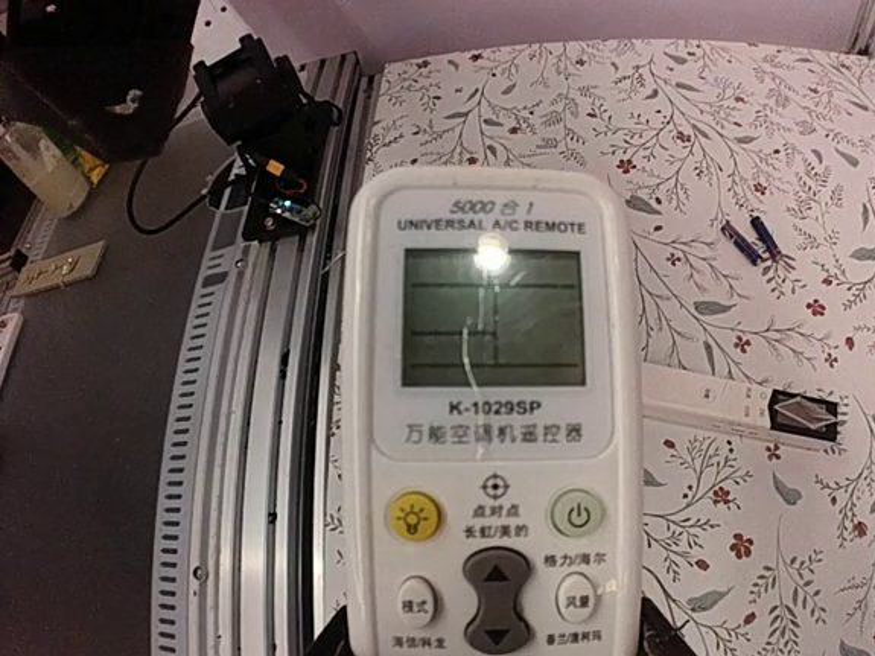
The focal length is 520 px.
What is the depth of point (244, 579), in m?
0.320
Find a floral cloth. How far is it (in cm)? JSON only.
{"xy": [813, 571], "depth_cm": 27.6}
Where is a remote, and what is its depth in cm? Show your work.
Location: (492, 404)
Opposite edges: (344, 449), (639, 449)
Size in pixels = 639 - 344 = 295 px
Real size ~ 4.7 cm
Depth = focal length * real size / size in pixels = 520 * 4.7 / 295 = 8.3 cm
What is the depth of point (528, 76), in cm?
51.0
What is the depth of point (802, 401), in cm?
30.0
